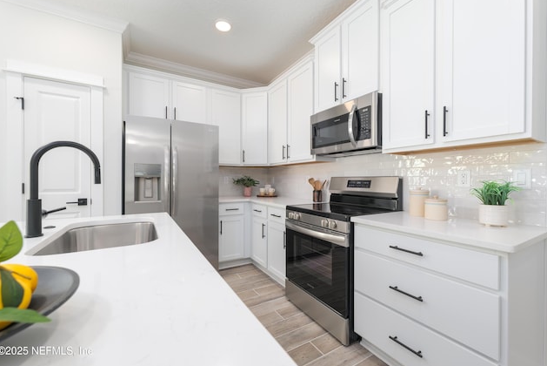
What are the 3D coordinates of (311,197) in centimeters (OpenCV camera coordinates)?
(48, 18, 311)

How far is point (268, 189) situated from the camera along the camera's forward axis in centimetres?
359

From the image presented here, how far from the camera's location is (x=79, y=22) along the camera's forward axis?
7.85ft

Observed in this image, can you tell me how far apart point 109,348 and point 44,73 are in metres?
2.88

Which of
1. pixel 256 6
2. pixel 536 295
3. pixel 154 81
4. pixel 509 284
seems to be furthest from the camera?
pixel 154 81

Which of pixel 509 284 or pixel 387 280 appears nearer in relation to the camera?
pixel 509 284

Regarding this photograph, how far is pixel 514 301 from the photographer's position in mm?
1056

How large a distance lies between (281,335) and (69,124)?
2682 millimetres

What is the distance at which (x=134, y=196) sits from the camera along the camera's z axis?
247 centimetres

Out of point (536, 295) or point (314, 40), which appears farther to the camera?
point (314, 40)

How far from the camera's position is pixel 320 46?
94.4 inches

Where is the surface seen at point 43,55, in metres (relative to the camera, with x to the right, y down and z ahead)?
(-2.10, -1.17, 2.26)

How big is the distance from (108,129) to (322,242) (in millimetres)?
2381

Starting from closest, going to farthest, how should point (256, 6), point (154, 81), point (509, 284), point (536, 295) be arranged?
point (509, 284)
point (536, 295)
point (256, 6)
point (154, 81)

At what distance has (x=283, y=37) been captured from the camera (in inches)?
108

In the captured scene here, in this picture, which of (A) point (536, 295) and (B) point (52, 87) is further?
(B) point (52, 87)

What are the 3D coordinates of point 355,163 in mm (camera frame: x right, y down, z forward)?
(825, -198, 2475)

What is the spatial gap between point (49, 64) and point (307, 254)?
2907mm

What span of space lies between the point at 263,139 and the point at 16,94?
2.49 meters

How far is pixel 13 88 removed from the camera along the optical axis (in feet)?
7.00

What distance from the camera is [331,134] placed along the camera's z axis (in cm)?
225

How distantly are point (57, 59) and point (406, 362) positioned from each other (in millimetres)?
3633

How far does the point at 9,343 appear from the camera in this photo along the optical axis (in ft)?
1.22
